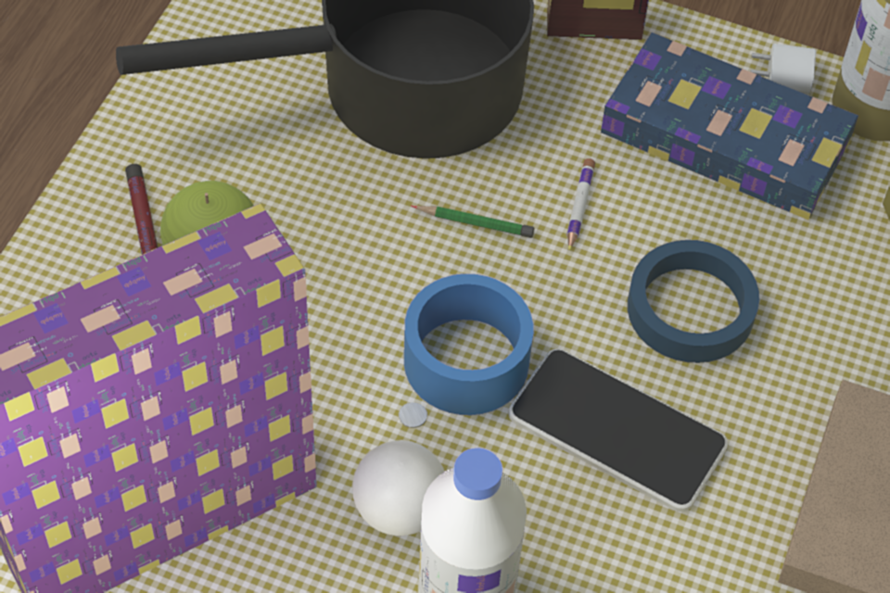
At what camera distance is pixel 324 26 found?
1469 millimetres

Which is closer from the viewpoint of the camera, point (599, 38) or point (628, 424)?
point (628, 424)

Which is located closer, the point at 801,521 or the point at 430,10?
the point at 801,521

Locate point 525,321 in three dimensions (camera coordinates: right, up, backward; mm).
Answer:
(59, -19, -1371)

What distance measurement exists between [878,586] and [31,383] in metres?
0.594

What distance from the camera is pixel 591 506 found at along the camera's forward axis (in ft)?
4.397

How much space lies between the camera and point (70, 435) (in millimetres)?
1118

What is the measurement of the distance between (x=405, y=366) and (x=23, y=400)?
389mm

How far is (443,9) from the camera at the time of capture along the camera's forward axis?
1.604m

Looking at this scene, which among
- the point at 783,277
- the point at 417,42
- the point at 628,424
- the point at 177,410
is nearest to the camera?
the point at 177,410

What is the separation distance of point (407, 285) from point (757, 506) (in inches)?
12.50

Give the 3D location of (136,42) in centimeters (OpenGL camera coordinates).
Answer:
(-47.0, 38.8, -283.6)

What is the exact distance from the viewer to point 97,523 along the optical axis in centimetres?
121.4

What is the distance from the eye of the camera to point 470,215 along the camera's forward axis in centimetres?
147.5

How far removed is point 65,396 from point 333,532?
0.299 meters

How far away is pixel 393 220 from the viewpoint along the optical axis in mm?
1481

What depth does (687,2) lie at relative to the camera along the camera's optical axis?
114.93 inches
